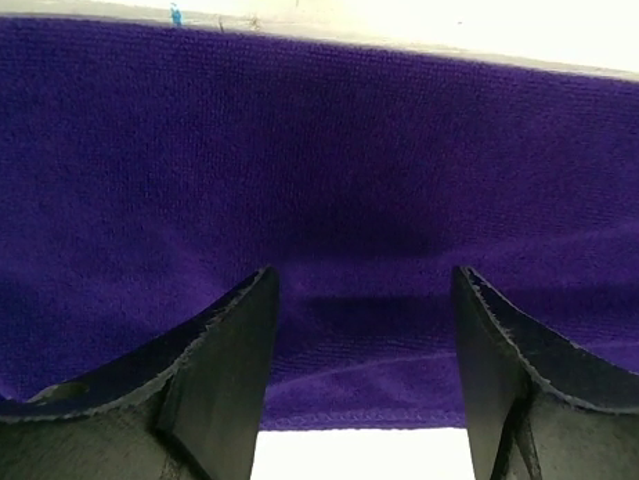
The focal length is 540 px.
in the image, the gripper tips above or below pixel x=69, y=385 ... above
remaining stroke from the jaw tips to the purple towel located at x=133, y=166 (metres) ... 0.013
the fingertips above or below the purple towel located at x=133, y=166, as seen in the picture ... below
